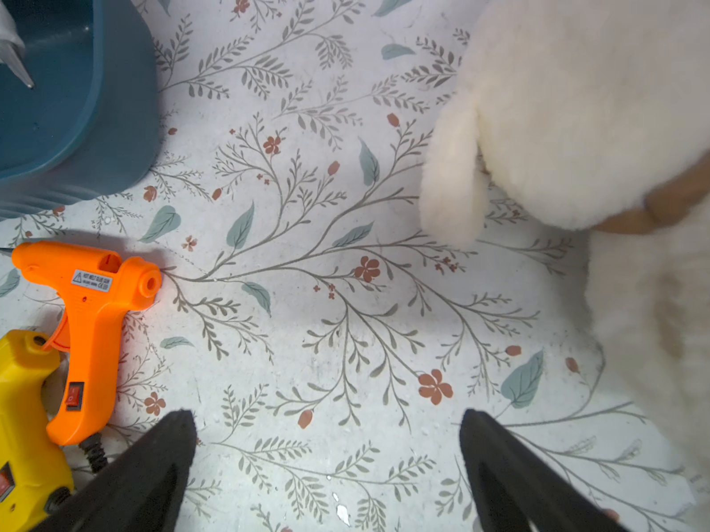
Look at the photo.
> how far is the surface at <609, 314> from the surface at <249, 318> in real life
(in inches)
7.3
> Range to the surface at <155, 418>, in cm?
18.7
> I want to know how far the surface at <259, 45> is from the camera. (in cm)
21.7
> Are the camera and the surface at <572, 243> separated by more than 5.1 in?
yes
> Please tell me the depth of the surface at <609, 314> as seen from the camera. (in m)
0.136
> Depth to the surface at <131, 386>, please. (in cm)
19.0
